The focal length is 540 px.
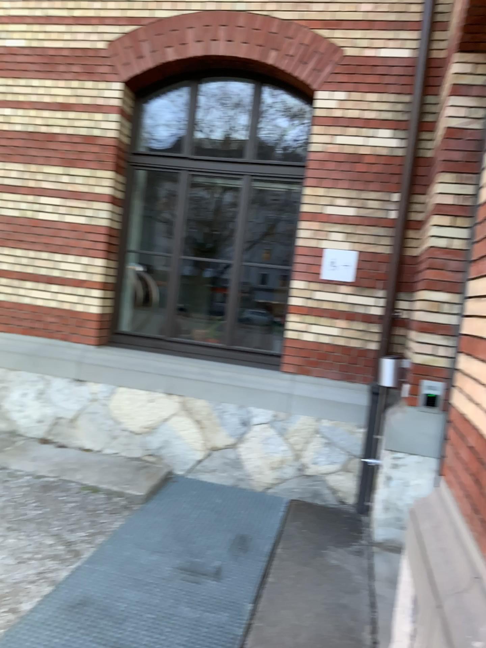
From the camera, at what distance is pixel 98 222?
16.0 ft

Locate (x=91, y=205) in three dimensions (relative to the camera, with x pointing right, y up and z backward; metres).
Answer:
(-1.36, 1.01, -4.87)

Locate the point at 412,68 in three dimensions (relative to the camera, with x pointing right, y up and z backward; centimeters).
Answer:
(134, 195, -424)

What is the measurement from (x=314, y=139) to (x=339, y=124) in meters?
0.23

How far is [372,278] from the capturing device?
4.30 meters

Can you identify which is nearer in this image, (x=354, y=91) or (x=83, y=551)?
(x=83, y=551)

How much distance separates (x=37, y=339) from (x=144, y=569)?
248 centimetres

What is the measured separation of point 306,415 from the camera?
4.41m

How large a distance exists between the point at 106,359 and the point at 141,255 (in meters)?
1.00

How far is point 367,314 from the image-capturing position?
4.36 m

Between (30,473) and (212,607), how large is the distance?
6.59ft

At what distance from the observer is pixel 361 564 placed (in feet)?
11.0

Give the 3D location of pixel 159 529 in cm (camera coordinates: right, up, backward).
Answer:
(-55, -141, -359)

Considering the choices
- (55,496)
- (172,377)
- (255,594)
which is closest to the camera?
(255,594)

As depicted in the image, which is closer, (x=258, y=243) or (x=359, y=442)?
(x=359, y=442)

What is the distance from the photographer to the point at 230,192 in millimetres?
4863

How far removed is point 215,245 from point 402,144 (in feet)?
5.88

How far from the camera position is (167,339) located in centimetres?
496

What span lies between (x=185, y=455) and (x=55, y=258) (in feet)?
6.82

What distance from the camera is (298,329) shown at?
14.8ft

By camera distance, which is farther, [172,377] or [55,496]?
[172,377]

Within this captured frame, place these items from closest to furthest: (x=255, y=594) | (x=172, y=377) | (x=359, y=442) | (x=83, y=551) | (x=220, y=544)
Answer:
(x=255, y=594), (x=83, y=551), (x=220, y=544), (x=359, y=442), (x=172, y=377)

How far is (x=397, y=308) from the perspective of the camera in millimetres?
3938
